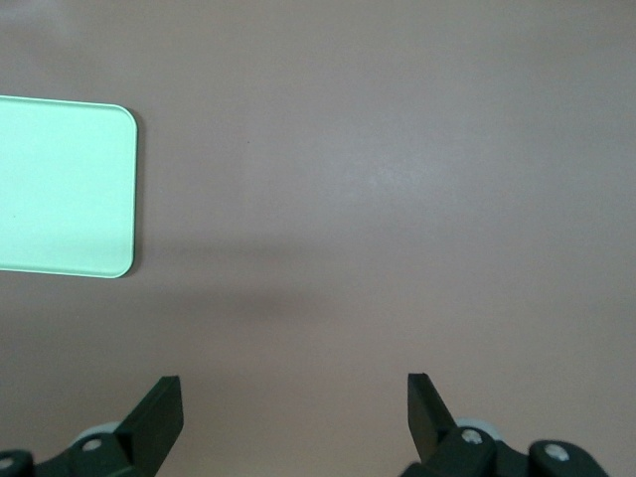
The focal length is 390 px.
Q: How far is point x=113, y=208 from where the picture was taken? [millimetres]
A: 596 mm.
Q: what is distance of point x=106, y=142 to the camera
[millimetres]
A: 585 mm.
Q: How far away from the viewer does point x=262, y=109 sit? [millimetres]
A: 582 mm.
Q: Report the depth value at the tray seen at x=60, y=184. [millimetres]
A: 591 mm.
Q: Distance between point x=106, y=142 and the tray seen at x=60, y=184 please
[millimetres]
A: 99 mm.
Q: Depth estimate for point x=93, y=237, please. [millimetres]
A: 601 mm.
